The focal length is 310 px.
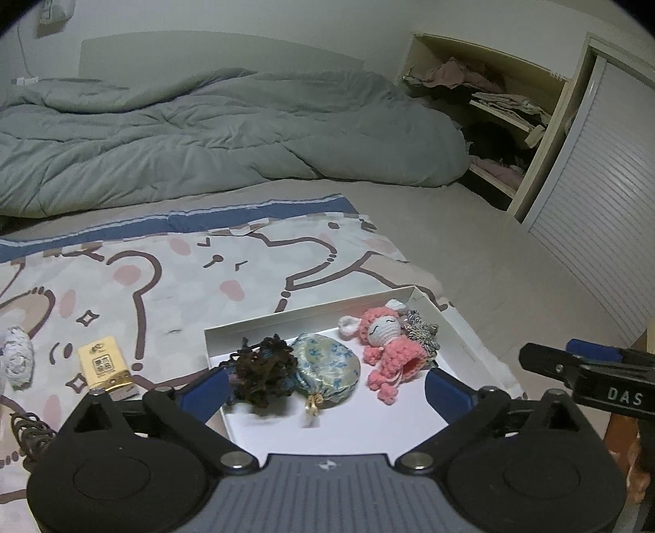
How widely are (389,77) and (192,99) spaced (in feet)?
3.205

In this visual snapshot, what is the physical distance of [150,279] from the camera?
39.6 centimetres

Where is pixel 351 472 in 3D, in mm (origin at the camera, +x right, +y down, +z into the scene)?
(5, 37, 57)

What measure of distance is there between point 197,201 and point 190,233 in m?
0.136

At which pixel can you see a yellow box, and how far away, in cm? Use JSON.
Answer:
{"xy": [105, 363], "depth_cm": 26.5}

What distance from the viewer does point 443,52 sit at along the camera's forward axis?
3.486 feet

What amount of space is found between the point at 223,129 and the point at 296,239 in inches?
15.52

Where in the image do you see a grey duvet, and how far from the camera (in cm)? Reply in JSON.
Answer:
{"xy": [205, 140], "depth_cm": 62.0}

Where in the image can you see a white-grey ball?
(19,361)

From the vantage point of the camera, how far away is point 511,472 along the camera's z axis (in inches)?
1.93

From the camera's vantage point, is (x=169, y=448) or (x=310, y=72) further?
(x=310, y=72)

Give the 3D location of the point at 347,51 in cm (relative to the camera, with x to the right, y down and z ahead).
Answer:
(8.9, -108.1, 100.5)

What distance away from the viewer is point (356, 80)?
0.940 meters

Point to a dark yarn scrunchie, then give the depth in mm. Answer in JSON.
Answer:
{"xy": [264, 371], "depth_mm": 272}

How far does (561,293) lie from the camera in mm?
713

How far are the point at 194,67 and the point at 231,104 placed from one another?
282 millimetres

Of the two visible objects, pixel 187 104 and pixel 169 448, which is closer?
pixel 169 448

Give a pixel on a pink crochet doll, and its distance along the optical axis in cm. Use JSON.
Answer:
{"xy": [389, 349], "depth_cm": 36.5}

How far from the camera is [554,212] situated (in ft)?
2.773

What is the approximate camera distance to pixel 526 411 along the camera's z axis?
0.079 meters

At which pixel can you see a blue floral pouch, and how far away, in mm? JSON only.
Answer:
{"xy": [328, 367], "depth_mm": 336}

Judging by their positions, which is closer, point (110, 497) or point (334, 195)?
point (110, 497)

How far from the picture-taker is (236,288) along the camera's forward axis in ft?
1.427
